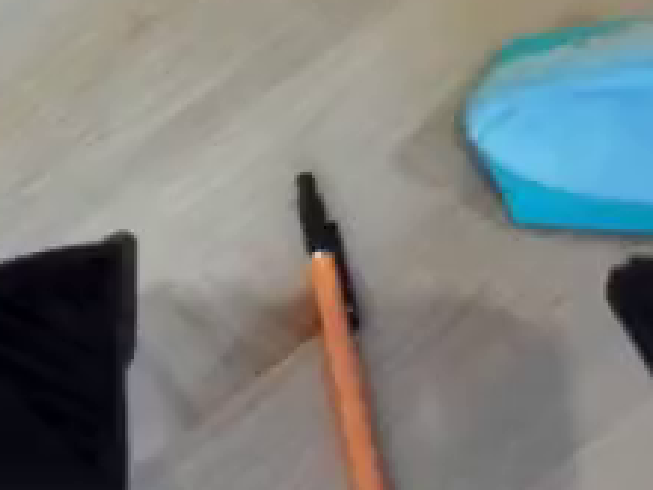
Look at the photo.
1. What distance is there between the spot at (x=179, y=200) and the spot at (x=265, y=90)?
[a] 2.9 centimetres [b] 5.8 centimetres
[b] 5.8 centimetres
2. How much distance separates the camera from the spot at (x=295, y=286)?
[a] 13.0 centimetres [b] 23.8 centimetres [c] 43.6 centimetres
[c] 43.6 centimetres
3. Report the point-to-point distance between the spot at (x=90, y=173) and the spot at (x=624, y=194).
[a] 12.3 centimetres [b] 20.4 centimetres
[b] 20.4 centimetres
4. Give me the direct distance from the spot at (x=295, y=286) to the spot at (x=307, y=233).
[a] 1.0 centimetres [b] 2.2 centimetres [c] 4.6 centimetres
[b] 2.2 centimetres
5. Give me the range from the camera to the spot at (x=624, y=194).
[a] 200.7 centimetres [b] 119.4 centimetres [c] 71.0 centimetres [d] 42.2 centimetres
[d] 42.2 centimetres
